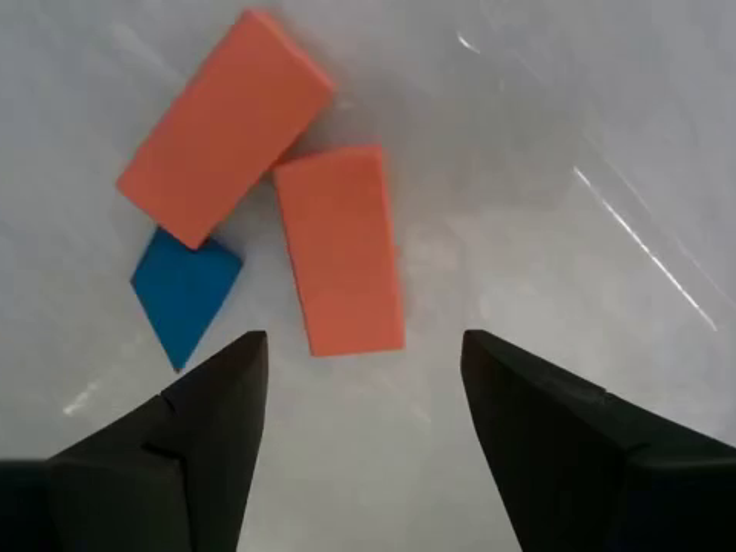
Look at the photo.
**does pixel [652, 505] exceed 1 inch in distance from the camera
Return a boolean.**
true

**How far is the blue block located at [187, 292] from where the picture was taken?**
5.8 inches

**Need depth of pixel [261, 522] from the camera.**
8.4 inches

**Is pixel [244, 123] located more distant from the camera compared to pixel [606, 491]? Return a boolean.**
true

**I'm trying to tell which is farther from the camera, pixel [609, 419] or pixel [178, 318].**
pixel [178, 318]

**How far does pixel [69, 370] lie from the point of view of this shot?**
7.2 inches

**how far away is the blue block located at [187, 292] from pixel [69, 370]**
3.0 inches

**how far between pixel [652, 505] and pixel [261, 522]**
7.6 inches

